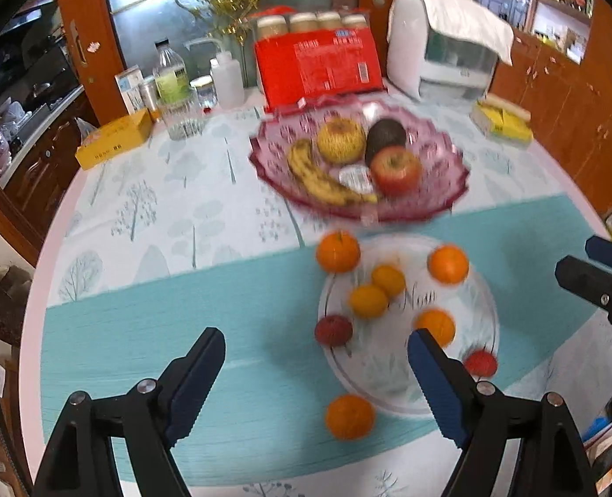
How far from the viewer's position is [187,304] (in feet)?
0.879

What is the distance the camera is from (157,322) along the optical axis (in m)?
0.256

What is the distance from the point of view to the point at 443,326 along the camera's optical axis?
212mm

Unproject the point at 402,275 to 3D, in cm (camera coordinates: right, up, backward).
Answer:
(9.5, -2.7, -25.5)

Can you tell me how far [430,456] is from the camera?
0.172m

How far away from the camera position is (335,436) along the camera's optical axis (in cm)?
17.5

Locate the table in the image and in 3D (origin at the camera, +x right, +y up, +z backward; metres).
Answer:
(138, 208), at (-0.258, 0.065, -0.358)

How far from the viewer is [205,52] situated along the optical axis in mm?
493

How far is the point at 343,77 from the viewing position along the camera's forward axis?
0.478m

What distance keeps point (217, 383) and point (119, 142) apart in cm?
52.5

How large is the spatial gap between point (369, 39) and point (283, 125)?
0.345 metres

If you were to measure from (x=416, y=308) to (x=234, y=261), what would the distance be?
0.672 feet

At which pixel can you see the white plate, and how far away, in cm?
(485, 314), 25.0 cm

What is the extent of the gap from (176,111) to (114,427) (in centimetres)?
50.5

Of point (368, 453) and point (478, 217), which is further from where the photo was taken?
point (478, 217)

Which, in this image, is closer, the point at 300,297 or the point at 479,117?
the point at 300,297

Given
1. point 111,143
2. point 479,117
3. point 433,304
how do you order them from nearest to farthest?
point 433,304, point 111,143, point 479,117

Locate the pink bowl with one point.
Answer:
(358, 208)

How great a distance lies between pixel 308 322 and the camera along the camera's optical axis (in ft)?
0.841

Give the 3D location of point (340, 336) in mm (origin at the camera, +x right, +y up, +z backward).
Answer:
(29, -75, -221)
